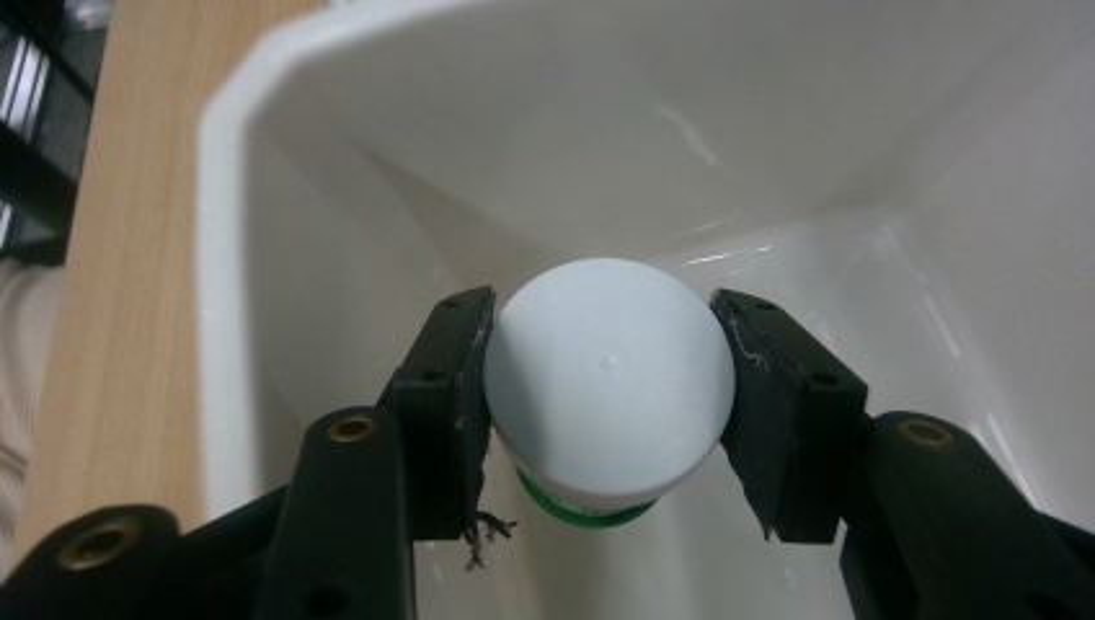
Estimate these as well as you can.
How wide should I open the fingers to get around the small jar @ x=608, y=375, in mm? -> 40 mm
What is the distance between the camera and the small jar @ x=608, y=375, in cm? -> 8.9 cm
